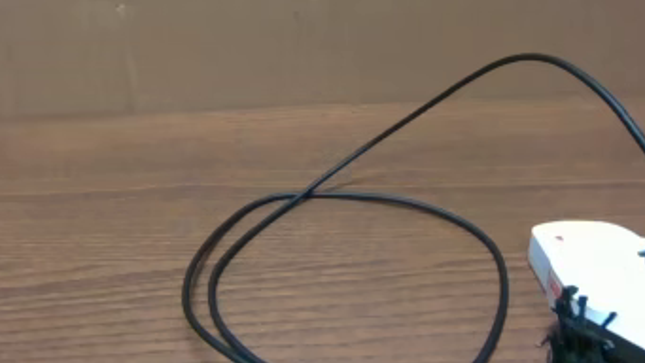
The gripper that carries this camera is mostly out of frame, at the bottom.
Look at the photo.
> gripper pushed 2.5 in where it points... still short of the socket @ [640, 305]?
yep
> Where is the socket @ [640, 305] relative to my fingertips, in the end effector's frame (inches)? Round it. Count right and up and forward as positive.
+7, -5, +6
